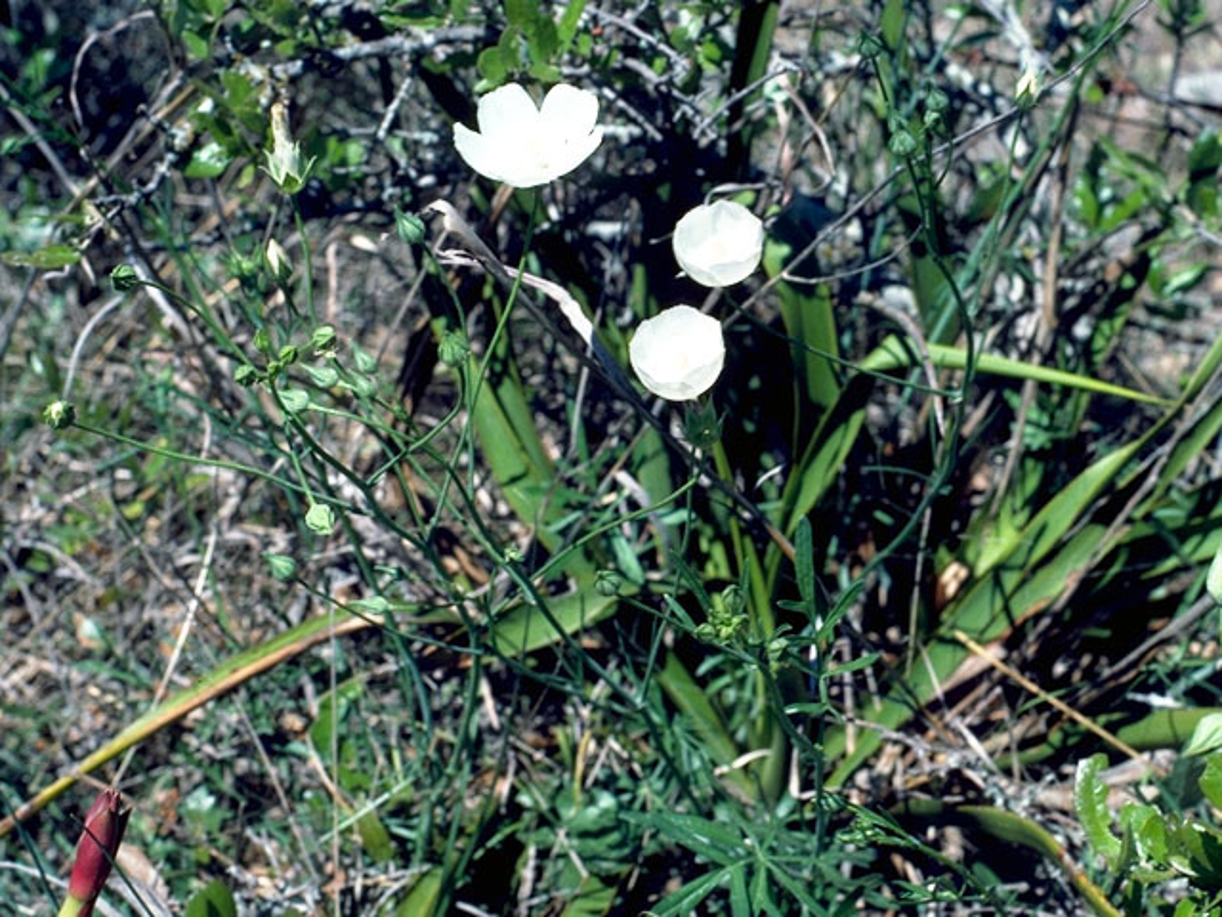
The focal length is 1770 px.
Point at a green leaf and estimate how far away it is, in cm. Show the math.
Position in the image: (1005, 369)
Edge pixels: (875, 350), (1169, 404)
Apparent span = √((1169 − 875)² + (404 − 350)²) = 299 px
Real span ≈ 11.7 cm
Distance from the camera = focal length × real span ÷ apparent span = 1770 × 11.7 ÷ 299 = 69.3 cm
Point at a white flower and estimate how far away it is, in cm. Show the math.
Position in the image: (531, 134)
Edge pixels: (459, 149), (596, 119)
Apparent span = √((596 − 459)² + (149 − 119)²) = 140 px
Real span ≈ 4.9 cm
Distance from the camera = focal length × real span ÷ apparent span = 1770 × 4.9 ÷ 140 = 62.0 cm
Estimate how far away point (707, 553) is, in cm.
73.7
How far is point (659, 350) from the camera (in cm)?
57.6
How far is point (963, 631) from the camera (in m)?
0.713
